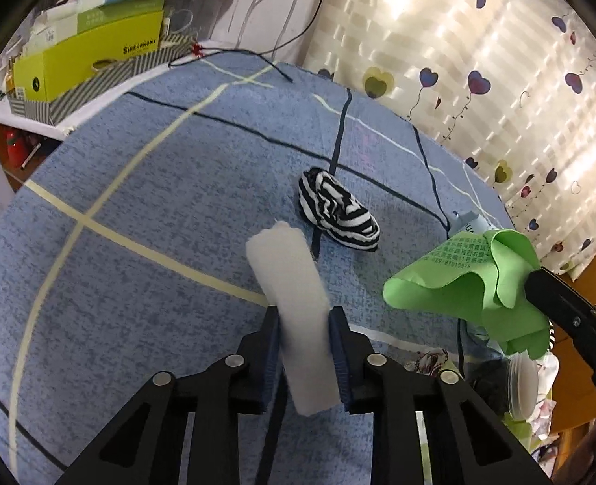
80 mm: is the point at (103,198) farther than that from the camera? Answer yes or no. yes
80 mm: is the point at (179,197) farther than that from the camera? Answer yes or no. yes
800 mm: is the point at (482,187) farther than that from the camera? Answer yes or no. no
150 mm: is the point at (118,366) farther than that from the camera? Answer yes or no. no
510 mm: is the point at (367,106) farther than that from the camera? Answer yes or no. no
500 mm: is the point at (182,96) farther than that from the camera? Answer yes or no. no
